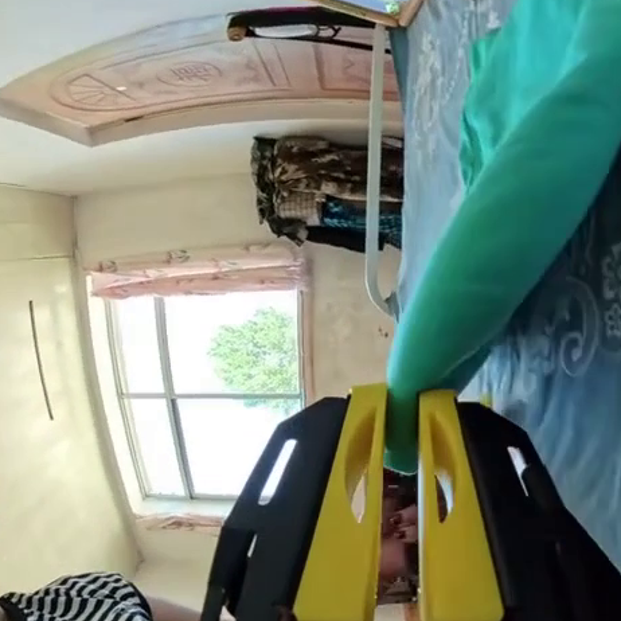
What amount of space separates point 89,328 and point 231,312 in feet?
5.348

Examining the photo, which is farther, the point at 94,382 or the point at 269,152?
the point at 94,382

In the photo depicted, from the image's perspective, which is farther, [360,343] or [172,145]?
[360,343]

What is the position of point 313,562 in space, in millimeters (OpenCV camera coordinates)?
(-1, 47, 61)

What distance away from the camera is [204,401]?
12.876ft

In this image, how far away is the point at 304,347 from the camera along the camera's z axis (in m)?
3.539

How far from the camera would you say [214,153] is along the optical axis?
2896 millimetres

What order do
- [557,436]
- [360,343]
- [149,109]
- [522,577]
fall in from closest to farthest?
[522,577]
[557,436]
[149,109]
[360,343]

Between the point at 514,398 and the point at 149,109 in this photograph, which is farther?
the point at 149,109

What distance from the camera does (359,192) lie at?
7.868 ft

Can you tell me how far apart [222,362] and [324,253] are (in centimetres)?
149.4

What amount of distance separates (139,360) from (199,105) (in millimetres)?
2757

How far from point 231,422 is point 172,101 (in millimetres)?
3003

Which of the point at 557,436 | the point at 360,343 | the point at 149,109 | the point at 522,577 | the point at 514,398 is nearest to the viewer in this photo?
the point at 522,577

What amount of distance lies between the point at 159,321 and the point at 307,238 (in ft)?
6.322

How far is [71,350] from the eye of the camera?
3.660 metres

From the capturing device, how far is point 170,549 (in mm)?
4069

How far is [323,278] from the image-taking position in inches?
135.43

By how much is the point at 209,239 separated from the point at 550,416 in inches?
138.10

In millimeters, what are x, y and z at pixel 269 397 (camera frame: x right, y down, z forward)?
(-430, 853, 3763)

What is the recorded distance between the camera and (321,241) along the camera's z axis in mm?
2914

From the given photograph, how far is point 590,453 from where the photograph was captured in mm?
204

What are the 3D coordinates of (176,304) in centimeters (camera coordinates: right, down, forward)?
(-136.3, -10.1, 382.2)
